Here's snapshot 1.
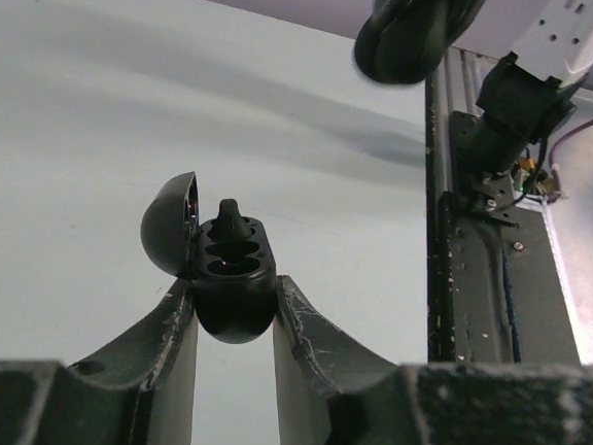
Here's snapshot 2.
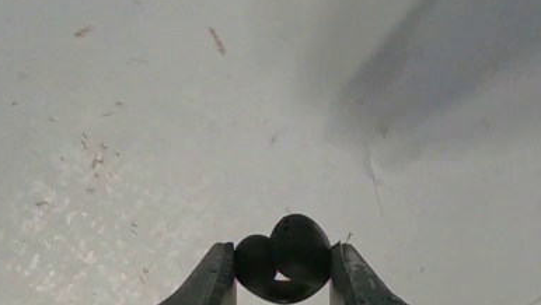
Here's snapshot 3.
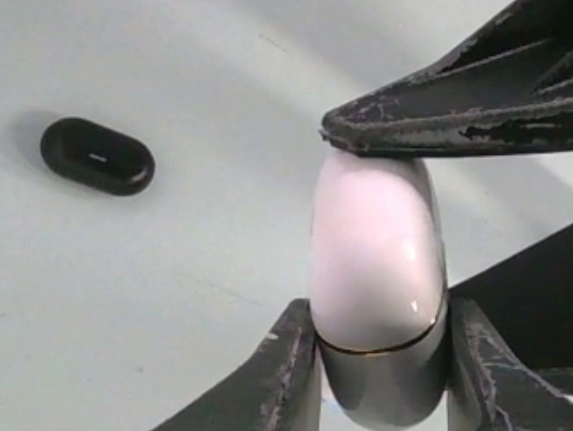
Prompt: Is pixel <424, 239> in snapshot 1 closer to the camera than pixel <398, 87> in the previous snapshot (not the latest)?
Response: No.

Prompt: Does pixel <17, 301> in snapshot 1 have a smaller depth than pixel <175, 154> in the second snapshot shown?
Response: No.

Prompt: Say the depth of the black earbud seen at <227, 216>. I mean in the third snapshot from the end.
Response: 140 mm.

